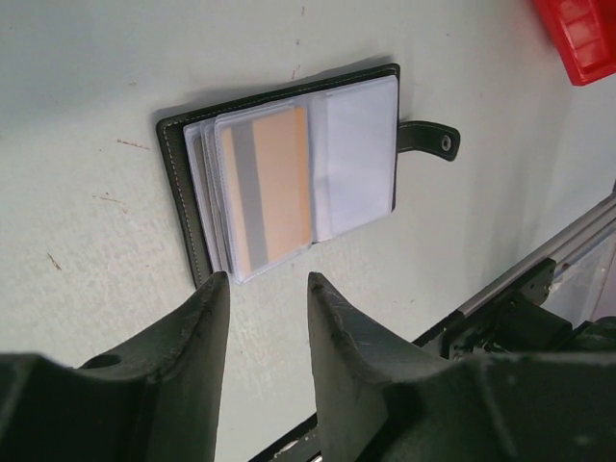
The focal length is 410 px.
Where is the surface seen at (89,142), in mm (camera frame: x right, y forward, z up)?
(-98, 176, 39)

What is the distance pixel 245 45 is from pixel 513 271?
42.2 cm

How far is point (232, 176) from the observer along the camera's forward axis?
211mm

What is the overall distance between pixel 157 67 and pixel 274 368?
225 mm

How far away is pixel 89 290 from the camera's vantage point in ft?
0.660

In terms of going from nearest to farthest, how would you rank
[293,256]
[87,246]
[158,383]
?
[158,383]
[87,246]
[293,256]

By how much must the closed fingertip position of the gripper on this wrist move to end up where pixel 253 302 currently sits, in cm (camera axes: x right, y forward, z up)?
(-2.2, 12.5, -2.9)

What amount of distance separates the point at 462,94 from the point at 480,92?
0.074 feet

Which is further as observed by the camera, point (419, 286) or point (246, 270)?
point (419, 286)

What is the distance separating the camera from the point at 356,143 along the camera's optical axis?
0.844 ft

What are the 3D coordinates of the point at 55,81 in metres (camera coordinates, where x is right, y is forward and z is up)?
(-0.104, 0.160, 0.061)

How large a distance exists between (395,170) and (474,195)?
130 millimetres

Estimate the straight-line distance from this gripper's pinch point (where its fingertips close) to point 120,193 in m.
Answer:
0.095

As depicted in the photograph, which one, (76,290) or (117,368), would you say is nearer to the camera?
(117,368)

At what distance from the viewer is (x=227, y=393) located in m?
0.291

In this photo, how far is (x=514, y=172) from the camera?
415 millimetres

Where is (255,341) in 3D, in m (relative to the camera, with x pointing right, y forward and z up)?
(-0.038, 0.289, -0.078)

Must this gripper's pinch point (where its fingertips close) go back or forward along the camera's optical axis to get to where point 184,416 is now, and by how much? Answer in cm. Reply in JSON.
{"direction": "back", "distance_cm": 8.0}

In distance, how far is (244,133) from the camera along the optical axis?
207mm

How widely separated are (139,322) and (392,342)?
0.595 ft

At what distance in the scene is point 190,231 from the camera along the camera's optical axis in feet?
0.705

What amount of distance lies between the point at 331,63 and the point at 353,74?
1.6cm

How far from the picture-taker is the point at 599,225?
606 mm

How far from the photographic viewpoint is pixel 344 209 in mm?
274

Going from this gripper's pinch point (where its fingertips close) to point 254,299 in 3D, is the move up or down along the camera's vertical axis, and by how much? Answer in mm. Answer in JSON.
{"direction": "down", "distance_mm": 27}

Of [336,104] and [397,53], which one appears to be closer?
[336,104]

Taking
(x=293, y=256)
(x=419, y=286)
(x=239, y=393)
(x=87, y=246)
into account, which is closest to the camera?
(x=87, y=246)
